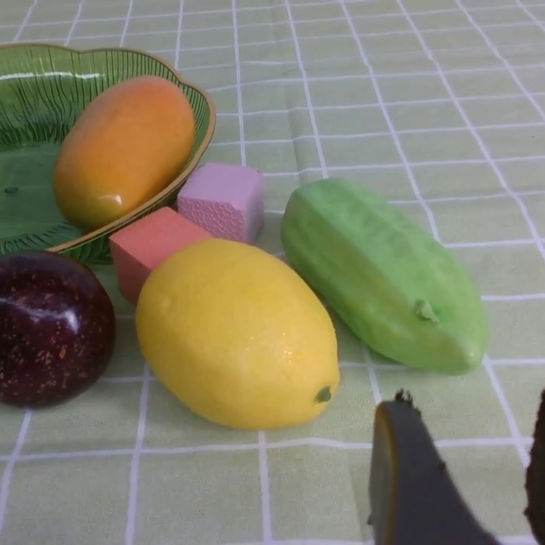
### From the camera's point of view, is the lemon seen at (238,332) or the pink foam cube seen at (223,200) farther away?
the pink foam cube

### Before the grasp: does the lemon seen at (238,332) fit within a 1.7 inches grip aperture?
nope

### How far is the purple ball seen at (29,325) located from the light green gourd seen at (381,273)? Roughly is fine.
6 inches

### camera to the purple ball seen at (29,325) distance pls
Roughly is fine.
11 inches

